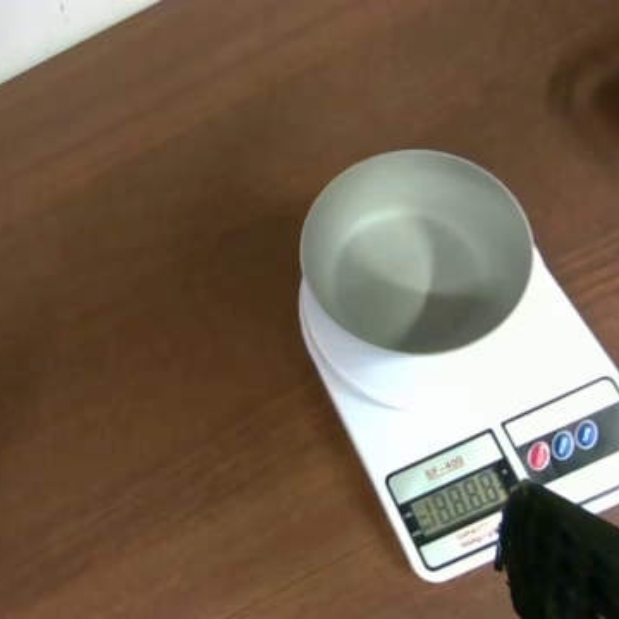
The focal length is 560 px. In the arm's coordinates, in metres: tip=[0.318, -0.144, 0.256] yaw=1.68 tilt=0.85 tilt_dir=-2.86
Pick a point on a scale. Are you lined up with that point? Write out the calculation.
Scale: at (527, 411)
Spot straight below the gripper: (331, 525)
Gap right in the picture: about 0.115 m
Gap up in the picture: about 0.061 m
Picture right, in the arm's axes = (cos(yaw), sin(yaw)) = (cos(1.68), sin(1.68)) = (-0.109, 0.994)
Picture up, in the arm's axes = (-sin(yaw), cos(yaw)) = (-0.994, -0.109)
Move = gap right * picture right + gap up * picture up = 0.115 * (-0.109, 0.994) + 0.061 * (-0.994, -0.109) = (-0.073, 0.108) m
Target = tip + move = (0.318, -0.144) + (-0.073, 0.108) = (0.245, -0.036) m
Distance to move = sqrt((-0.073)^2 + 0.108^2) = 0.130 m
Lined up (within 0.02 m)? 0.130 >= 0.02, so no
